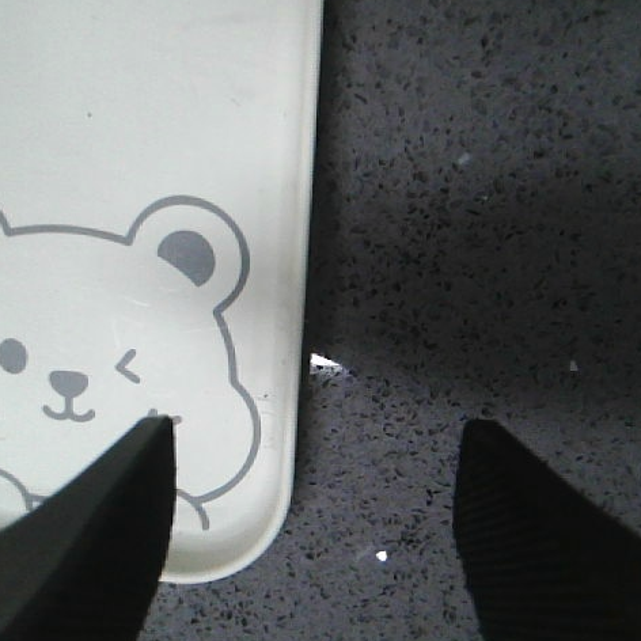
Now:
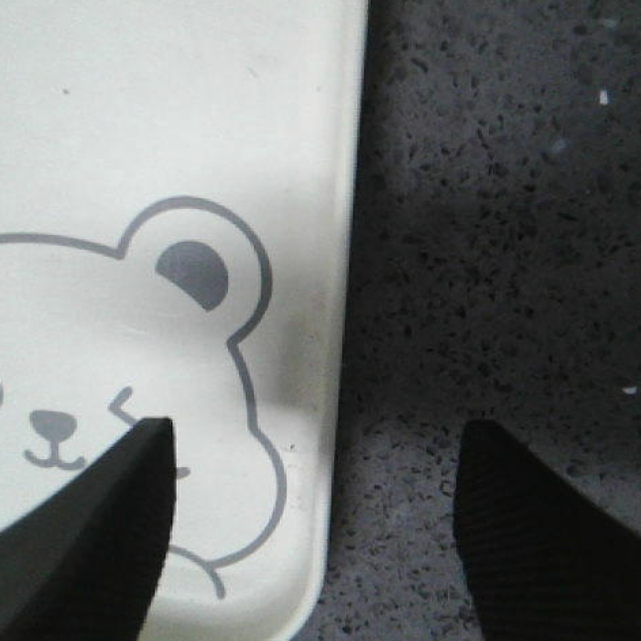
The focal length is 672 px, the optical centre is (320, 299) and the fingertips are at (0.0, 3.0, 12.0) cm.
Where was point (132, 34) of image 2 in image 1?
[142, 72]
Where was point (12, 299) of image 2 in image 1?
[39, 278]
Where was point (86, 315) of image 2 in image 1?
[99, 291]
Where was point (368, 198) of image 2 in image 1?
[324, 198]
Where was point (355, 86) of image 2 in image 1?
[311, 114]
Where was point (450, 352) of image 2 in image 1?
[388, 318]
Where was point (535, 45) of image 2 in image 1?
[445, 85]
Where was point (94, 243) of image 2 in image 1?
[108, 232]
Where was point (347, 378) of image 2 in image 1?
[309, 340]
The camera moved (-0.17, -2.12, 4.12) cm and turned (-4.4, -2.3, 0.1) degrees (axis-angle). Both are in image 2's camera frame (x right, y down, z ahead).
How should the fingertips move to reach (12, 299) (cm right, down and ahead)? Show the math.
In image 1: (39, 278)
Lens distortion: small
Without the rotation = (39, 278) rotated by (4.4, 2.3, -0.1) degrees = (69, 227)
Parallax in y = 227 - 299 = -72 px
Pixels from centre = 227 - 299 = -72 px
Depth = (focal length × move down - pixels from centre × move ahead) / parallax = (672 × (-2.12) - (-72) × 4.12) / (-72) = (-1424.64 - (-296.64)) / (-72) = -1128 / (-72) = 15.7 cm
Right of the camera = (x - centre x) × depth / focal length = (12 - 320) × 15.7 / 672 = -7.2 cm
Down from the camera = (y - centre y) × depth / focal length = (299 - 299) × 15.7 / 672 = 0.0 cm
Offset = (right, down, depth) - fingertips = (-7.2, 0.0, 15.7) - (0.0, 3.0, 12.0) = (-7.2, -3.0, 3.7) cm
Would closing now pinch that exact spot? no
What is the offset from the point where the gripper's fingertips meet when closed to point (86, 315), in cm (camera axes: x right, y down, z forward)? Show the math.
In image 1: (99, 291)
Lens distortion: small
Without the rotation = (99, 291) rotated by (4.4, 2.3, -0.1) degrees = (128, 240)
Parallax in y = 240 - 315 = -75 px
Pixels from centre = 240 - 299 = -59 px
Depth = (focal length × move down - pixels from centre × move ahead) / parallax = (672 × (-2.12) - (-59) × 4.12) / (-75) = (-1424.64 - (-243.08)) / (-75) = -1181.56 / (-75) = 15.8 cm
Right of the camera = (x - centre x) × depth / focal length = (86 - 320) × 15.8 / 672 = -5.5 cm
Down from the camera = (y - centre y) × depth / focal length = (315 - 299) × 15.8 / 672 = 0.4 cm
Offset = (right, down, depth) - fingertips = (-5.5, 0.4, 15.8) - (0.0, 3.0, 12.0) = (-5.5, -2.6, 3.8) cm
Would closing now pinch that exact spot? no
